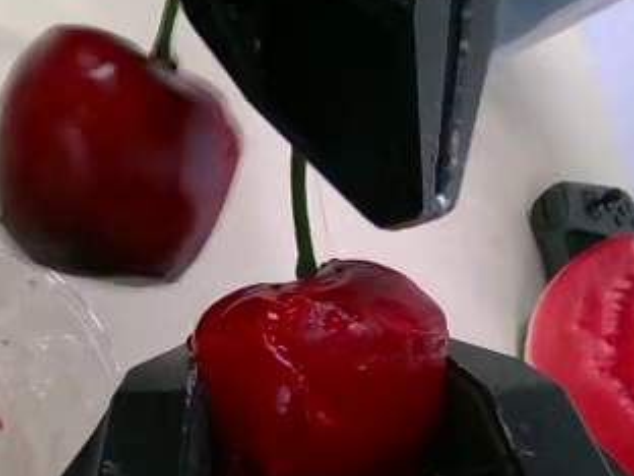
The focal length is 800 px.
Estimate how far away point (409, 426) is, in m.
0.08
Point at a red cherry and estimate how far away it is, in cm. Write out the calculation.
Location: (322, 369)
Opposite edges: (214, 421), (443, 382)
Apparent size = √((443 - 214)² + (421 - 382)²) = 232 px
Actual size ≈ 2.4 cm
Distance from the camera = focal length × actual size / apparent size = 800 × 2.4 / 232 = 8.3 cm
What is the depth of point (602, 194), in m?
0.49
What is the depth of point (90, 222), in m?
0.09
